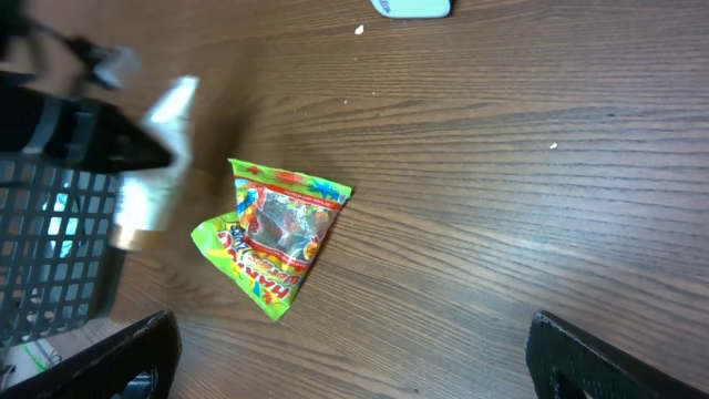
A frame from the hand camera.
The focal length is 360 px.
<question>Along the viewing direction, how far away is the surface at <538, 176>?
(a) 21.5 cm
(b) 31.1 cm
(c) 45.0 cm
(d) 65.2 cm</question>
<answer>(b) 31.1 cm</answer>
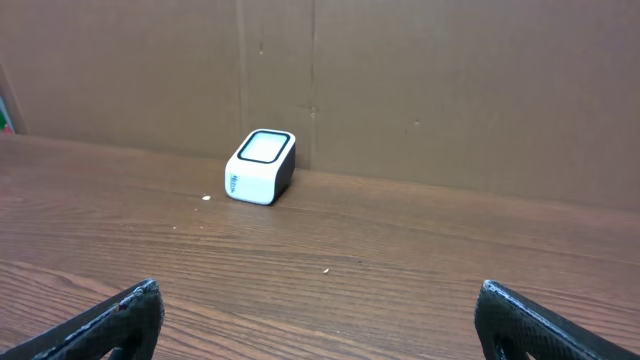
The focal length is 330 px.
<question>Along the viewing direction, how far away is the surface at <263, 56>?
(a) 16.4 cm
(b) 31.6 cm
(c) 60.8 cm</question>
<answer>(c) 60.8 cm</answer>
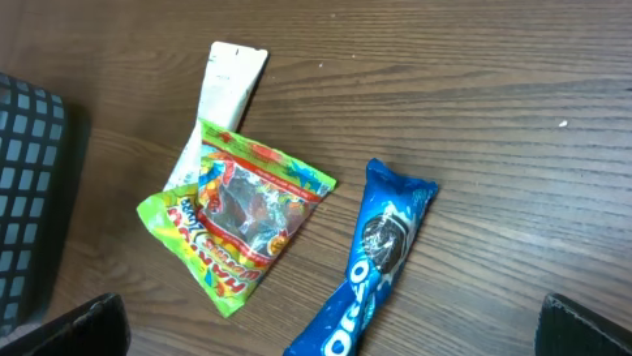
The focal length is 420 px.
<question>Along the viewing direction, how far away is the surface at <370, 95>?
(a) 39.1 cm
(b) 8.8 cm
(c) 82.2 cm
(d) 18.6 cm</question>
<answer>(a) 39.1 cm</answer>
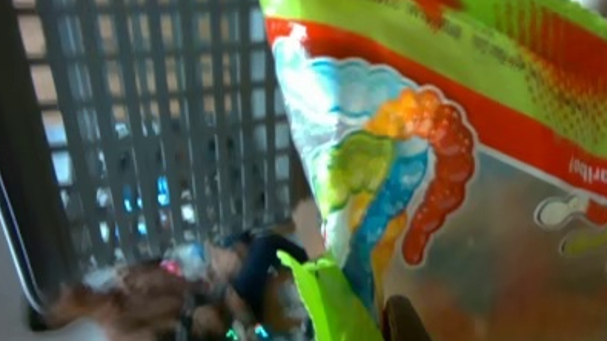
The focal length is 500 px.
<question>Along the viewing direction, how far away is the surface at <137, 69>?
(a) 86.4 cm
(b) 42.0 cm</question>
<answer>(b) 42.0 cm</answer>
